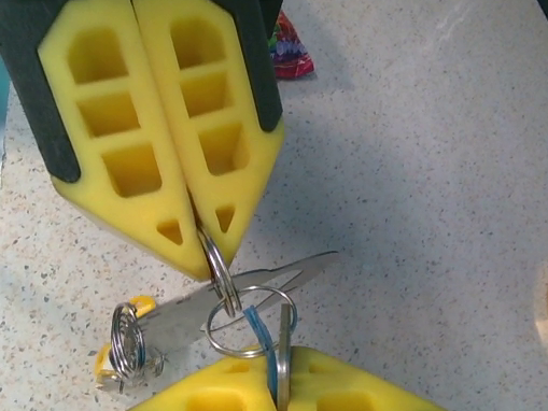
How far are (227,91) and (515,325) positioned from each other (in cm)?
39.4

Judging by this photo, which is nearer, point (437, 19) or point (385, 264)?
point (385, 264)

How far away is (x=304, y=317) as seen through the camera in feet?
1.069

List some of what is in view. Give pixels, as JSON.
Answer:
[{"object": "yellow-headed silver key", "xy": [184, 315]}, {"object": "blue-headed silver key", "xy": [257, 331]}]

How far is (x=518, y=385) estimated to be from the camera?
356mm

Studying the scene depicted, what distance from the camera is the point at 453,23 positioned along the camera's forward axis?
1.847 feet

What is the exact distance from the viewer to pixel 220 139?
0.096m

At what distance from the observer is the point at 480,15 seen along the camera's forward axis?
1.941 ft

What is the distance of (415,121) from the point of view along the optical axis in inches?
18.03

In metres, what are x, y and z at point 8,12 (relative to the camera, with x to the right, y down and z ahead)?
(-0.050, -0.036, 0.079)

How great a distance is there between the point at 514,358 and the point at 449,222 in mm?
134

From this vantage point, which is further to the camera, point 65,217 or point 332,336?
point 332,336

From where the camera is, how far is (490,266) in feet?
1.322

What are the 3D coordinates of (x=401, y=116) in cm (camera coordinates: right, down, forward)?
(13.7, -9.6, 45.5)

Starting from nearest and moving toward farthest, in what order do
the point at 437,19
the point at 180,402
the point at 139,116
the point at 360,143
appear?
the point at 180,402 < the point at 139,116 < the point at 360,143 < the point at 437,19

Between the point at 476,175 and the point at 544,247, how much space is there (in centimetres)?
10.2

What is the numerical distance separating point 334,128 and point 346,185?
6.3cm

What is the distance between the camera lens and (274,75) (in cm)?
9.6
